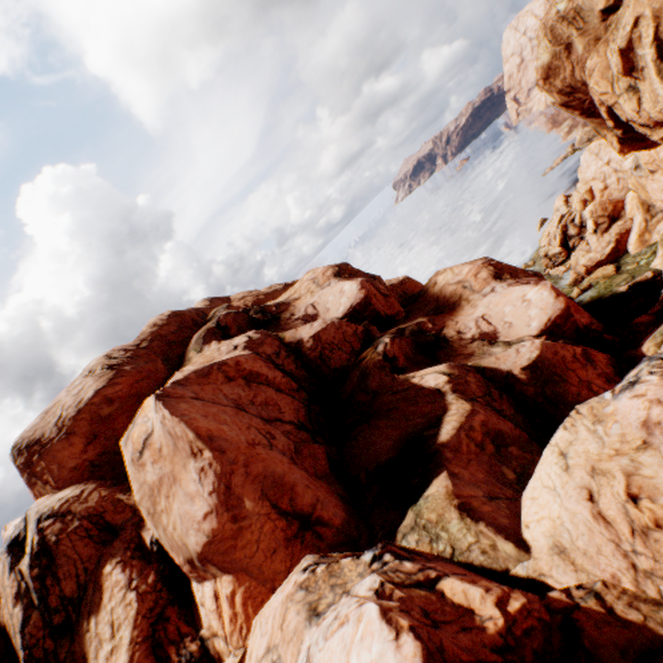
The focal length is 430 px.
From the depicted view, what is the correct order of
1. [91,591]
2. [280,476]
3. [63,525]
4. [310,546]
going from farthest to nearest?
[63,525] > [91,591] > [280,476] > [310,546]

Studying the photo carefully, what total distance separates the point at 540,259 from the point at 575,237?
7.66 metres

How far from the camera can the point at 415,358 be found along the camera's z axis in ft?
103

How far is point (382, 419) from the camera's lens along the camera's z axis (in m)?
25.2

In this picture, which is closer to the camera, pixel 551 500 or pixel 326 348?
pixel 551 500

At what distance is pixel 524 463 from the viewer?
2097 centimetres

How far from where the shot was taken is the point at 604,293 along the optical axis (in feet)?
145

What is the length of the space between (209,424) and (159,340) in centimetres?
2124

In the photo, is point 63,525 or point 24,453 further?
point 24,453

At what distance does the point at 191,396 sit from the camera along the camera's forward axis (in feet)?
77.7

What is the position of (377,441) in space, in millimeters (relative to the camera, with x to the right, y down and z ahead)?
(2632, 6324, 23615)

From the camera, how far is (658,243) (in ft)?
136

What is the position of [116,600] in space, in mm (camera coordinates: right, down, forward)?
(-12240, 15487, 23704)

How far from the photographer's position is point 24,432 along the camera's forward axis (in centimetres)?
3215

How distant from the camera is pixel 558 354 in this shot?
87.1 ft

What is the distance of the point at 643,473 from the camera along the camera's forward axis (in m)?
11.1

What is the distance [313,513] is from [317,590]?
20.9 feet

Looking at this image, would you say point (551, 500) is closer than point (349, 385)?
Yes

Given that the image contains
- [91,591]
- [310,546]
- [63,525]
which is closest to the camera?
[310,546]

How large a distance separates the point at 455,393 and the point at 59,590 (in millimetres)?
26805

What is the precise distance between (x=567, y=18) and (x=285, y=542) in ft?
138

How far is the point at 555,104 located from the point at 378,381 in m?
33.3

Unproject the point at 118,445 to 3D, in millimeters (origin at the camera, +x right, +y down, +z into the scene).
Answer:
(-15891, 8705, 31998)
